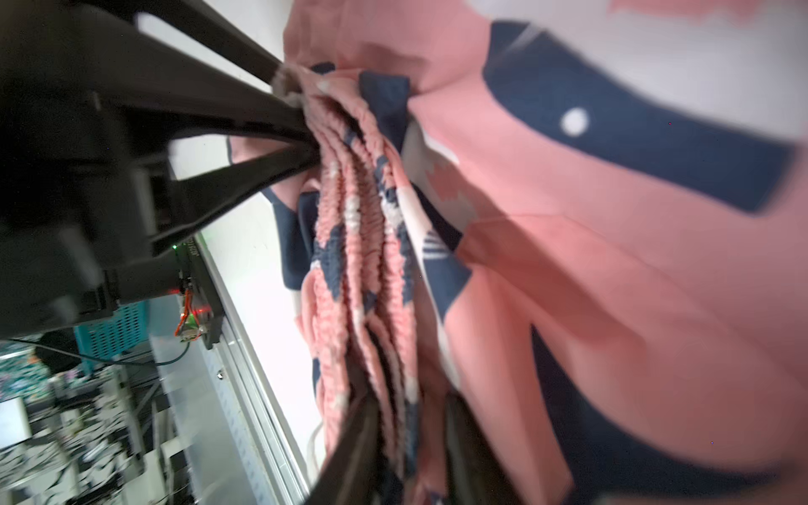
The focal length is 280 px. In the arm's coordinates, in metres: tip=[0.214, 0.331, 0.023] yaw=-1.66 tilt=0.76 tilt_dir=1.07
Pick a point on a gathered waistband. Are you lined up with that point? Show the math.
Gathered waistband: at (359, 227)
Where the gripper would land if lowered vertically: (439, 384)
Offset right in the image: about -0.013 m
Offset up in the image: about 0.057 m
Image right, in the arm's axes = (cos(yaw), sin(yaw)) = (cos(-1.66), sin(-1.66)) = (-0.089, -0.996)
Image up, in the arm's axes = (-sin(yaw), cos(yaw)) = (0.996, -0.089)
Move = offset right * image right + offset up * image up = -0.013 * (-0.089, -0.996) + 0.057 * (0.996, -0.089) = (0.058, 0.008) m
Target = tip + move = (0.214, 0.331) + (0.058, 0.008) = (0.272, 0.339) m
Length of the move = sqrt(0.058^2 + 0.008^2) = 0.059 m
Lined up (within 0.02 m)? 0.059 >= 0.02, so no
